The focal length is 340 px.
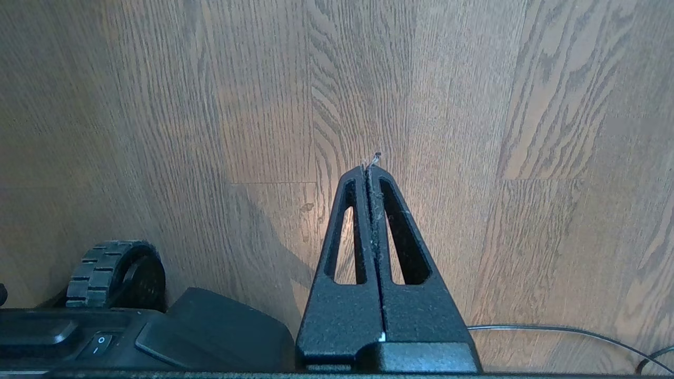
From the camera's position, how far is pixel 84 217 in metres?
0.510

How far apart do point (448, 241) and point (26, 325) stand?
505mm

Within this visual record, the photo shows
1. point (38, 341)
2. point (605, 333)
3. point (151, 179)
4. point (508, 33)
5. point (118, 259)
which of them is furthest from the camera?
point (605, 333)

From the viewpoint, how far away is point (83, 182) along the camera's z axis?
1.593 feet

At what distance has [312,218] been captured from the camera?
0.497 m

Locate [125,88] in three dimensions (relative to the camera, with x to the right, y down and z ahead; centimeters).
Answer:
(-27.1, -13.4, 42.8)

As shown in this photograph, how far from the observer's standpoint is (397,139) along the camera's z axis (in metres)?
0.442

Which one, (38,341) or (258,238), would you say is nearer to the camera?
(38,341)

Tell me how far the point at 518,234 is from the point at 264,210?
1.223 ft

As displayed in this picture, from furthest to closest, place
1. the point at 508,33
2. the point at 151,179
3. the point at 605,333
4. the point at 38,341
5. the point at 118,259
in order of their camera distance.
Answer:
the point at 605,333 → the point at 151,179 → the point at 118,259 → the point at 508,33 → the point at 38,341

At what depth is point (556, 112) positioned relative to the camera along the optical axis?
0.421 metres

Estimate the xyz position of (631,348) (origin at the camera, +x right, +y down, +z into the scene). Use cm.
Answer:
(50.7, 26.7, 58.3)

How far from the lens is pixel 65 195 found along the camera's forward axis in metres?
0.495

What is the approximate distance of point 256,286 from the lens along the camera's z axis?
0.555m

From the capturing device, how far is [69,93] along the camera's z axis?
17.03 inches

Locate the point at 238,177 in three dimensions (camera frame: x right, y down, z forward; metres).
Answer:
(-0.140, -0.023, 0.475)

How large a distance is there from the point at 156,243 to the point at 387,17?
0.461 meters

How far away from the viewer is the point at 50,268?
0.554 meters

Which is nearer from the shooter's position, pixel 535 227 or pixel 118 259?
pixel 118 259

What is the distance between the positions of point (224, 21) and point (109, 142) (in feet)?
0.763

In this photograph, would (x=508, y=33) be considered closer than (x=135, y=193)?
Yes

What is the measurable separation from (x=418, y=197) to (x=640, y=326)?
46.3cm

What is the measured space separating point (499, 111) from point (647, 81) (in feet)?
0.576
